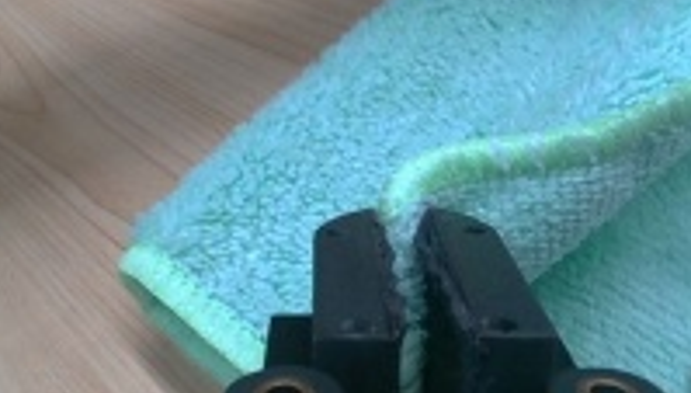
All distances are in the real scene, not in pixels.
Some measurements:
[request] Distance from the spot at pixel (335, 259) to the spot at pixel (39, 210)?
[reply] 5.5in.
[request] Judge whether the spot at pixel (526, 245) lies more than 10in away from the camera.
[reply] No.
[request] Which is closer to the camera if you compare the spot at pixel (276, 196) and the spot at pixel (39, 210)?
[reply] The spot at pixel (276, 196).
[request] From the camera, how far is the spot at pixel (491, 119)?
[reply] 6.5in.
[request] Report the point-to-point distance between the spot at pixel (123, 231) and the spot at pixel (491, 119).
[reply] 3.7in.
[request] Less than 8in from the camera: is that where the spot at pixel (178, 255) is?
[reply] Yes.
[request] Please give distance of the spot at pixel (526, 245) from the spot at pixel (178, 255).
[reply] 2.9in.
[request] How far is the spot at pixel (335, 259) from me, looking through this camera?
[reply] 3.6in.
